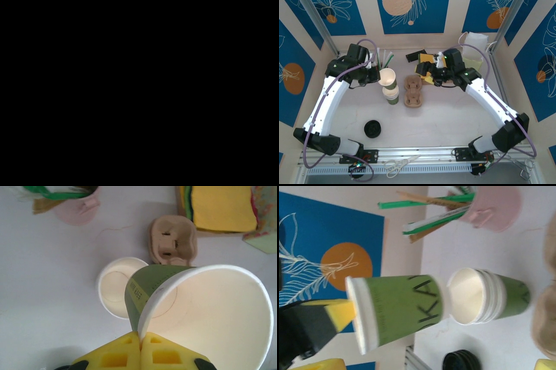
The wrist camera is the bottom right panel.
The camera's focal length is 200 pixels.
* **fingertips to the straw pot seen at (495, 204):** right 99 mm, up 67 mm, forward 314 mm
